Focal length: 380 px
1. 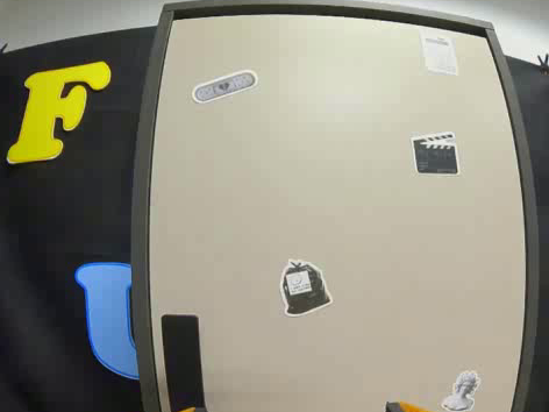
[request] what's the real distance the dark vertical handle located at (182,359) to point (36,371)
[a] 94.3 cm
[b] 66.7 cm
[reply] b
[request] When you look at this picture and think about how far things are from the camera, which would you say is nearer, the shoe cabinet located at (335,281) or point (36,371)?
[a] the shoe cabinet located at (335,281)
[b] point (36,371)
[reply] a
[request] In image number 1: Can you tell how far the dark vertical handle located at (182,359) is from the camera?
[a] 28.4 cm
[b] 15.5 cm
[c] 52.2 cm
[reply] a
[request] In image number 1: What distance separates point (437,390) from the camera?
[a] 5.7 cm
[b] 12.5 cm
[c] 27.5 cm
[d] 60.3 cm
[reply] c
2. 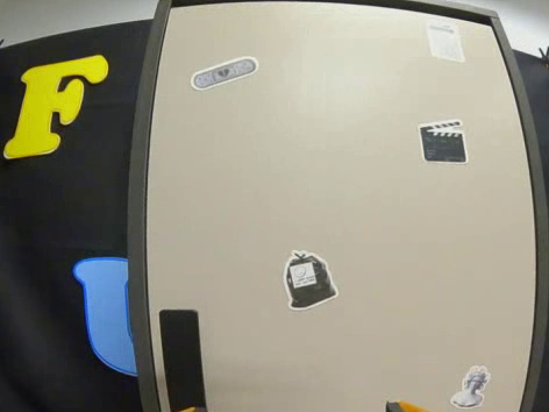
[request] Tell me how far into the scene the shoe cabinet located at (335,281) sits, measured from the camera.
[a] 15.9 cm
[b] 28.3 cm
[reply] b
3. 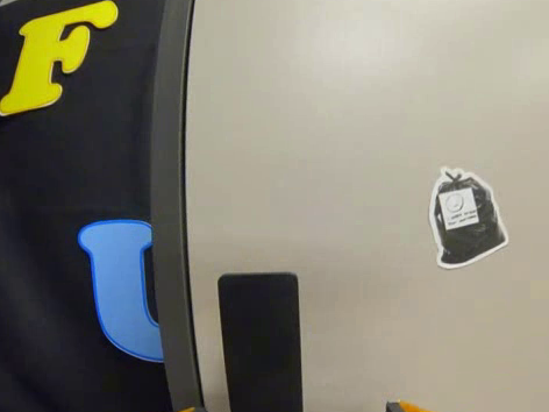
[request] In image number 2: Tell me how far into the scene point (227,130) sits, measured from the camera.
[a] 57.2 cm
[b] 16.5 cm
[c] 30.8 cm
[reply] c
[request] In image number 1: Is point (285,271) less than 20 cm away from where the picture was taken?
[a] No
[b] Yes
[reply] a
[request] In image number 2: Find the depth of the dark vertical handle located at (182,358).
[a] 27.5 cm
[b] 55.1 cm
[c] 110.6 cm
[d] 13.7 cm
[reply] a
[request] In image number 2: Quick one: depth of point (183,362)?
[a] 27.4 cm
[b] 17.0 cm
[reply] a
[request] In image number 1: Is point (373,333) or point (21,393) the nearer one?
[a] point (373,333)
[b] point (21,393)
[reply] a
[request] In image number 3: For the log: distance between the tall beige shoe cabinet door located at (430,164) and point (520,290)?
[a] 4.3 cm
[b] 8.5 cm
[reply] b
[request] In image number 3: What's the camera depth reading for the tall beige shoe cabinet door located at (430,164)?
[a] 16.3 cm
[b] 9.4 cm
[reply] a
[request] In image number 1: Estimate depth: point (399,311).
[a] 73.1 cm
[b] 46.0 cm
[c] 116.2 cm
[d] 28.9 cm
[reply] d
